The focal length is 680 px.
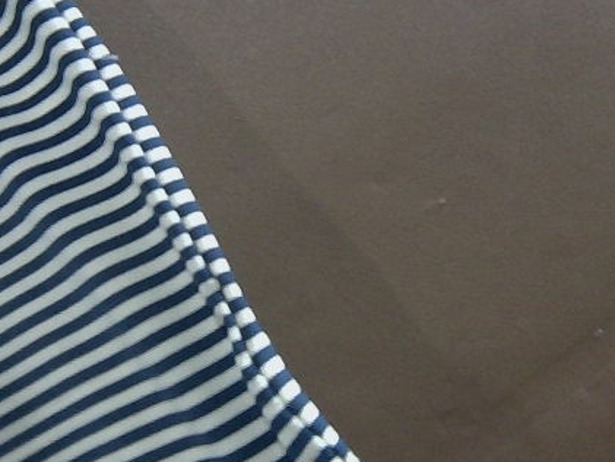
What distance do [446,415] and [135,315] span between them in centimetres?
8.5

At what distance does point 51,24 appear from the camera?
176 mm

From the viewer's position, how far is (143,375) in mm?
169

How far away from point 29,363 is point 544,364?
0.133 metres

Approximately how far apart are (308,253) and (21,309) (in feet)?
0.248

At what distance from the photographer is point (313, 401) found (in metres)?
0.181

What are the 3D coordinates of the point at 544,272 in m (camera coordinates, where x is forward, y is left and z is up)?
(0.185, -0.064, -0.011)

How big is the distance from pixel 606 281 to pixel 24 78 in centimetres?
16.6

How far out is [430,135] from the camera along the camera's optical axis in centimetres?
18.7

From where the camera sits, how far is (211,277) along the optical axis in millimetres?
170

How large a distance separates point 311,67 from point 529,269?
0.266 ft

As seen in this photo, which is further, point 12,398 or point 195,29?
point 195,29

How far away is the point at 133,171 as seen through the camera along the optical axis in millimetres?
175

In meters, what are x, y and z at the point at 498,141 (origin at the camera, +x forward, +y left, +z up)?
(0.187, -0.053, 0.025)

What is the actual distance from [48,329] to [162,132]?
6.0cm

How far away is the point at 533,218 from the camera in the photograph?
186mm

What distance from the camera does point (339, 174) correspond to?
0.609 feet

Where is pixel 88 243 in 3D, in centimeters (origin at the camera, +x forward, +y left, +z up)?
(17.5, 5.7, -0.3)

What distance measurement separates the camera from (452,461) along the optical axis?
0.592 ft

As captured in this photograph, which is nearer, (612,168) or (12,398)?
(12,398)
